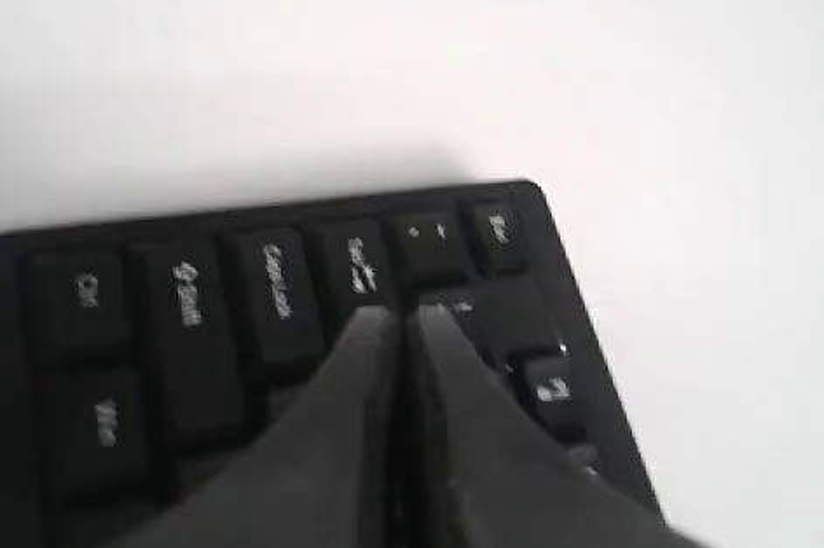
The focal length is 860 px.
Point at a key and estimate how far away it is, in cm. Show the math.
Location: (191, 358)
Edges: (169, 243), (206, 439)
Apparent size = sqrt((206 - 169)^2 + (439 - 243)^2) = 199 px
True size ≈ 4.0 cm
Depth = focal length * true size / apparent size = 860 * 4.0 / 199 = 17.3 cm
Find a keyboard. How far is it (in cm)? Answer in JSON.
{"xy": [114, 358], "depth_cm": 16.5}
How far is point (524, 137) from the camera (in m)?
0.252
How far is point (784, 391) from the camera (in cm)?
24.9
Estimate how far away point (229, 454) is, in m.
0.163
